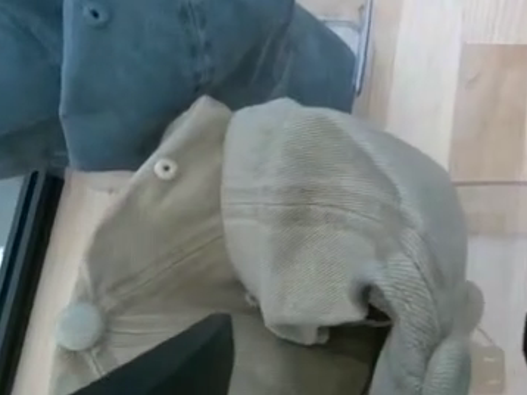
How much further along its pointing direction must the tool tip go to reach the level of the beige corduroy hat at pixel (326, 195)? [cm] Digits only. 2.5
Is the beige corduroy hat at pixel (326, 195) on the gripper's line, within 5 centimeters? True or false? True
